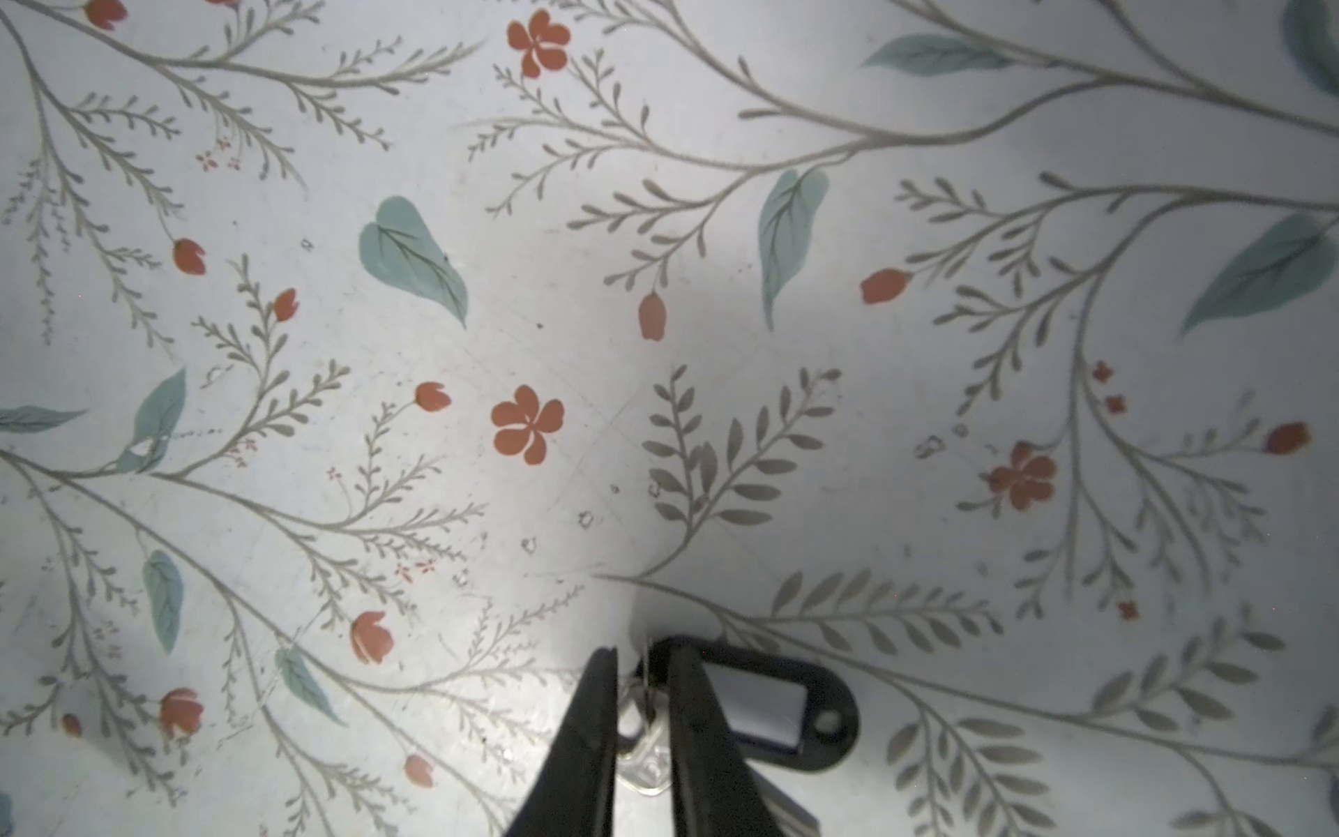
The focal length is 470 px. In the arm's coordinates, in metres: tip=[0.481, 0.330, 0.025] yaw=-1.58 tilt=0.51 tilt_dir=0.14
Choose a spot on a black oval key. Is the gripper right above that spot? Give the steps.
Black oval key: at (768, 706)
Spot straight below the gripper: (644, 649)
Gap right in the picture ~ 0.027 m
Gap up in the picture ~ -0.011 m
Picture right, in the arm's axes = (cos(yaw), sin(yaw)) = (cos(-1.58), sin(-1.58)) = (-0.009, -1.000)
Picture up, in the arm's axes = (-sin(yaw), cos(yaw)) = (1.000, -0.009)
Move = gap right * picture right + gap up * picture up = 0.027 * (-0.009, -1.000) + (-0.011) * (1.000, -0.009) = (-0.011, -0.027) m
New position = tip + move = (0.481, 0.330) + (-0.011, -0.027) = (0.470, 0.303) m
Length of the move = sqrt((-0.011)**2 + (-0.027)**2) = 0.029 m
Lined up (within 0.02 m)? 0.029 >= 0.02, so no
